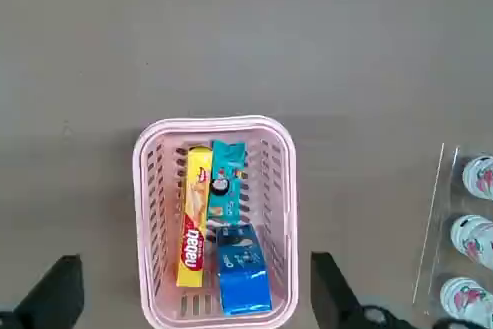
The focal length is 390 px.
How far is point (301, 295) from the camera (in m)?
0.651
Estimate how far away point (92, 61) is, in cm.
60.3
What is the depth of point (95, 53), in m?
0.603
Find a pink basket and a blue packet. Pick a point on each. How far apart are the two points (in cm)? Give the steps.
Pink basket: pixel (146, 229), depth: about 48.5 cm
Blue packet: pixel (244, 270), depth: about 46.7 cm
Gap in the image plane: about 13.0 cm
Depth gap = 48.5 - 46.7 = 1.8 cm
Distance = sqrt(gap in the image plane^2 + depth gap^2) = sqrt(13.0^2 + 1.8^2) = 13.1 cm
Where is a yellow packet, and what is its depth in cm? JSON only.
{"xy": [195, 219], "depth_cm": 53.2}
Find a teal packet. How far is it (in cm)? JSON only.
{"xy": [227, 178], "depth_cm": 59.2}
